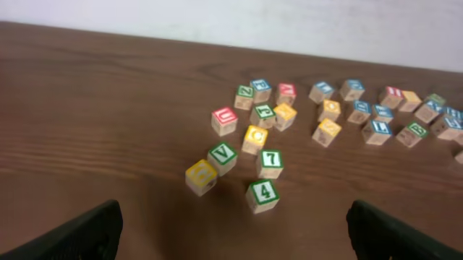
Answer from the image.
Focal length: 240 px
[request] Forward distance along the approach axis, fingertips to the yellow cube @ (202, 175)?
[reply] 17 centimetres
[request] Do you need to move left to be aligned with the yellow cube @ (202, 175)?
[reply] yes
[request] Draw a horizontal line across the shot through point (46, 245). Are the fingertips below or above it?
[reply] above
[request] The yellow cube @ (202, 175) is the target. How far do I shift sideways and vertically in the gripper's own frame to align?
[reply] left: 4 centimetres, then down: 11 centimetres
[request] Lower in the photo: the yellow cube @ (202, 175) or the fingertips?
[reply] the fingertips
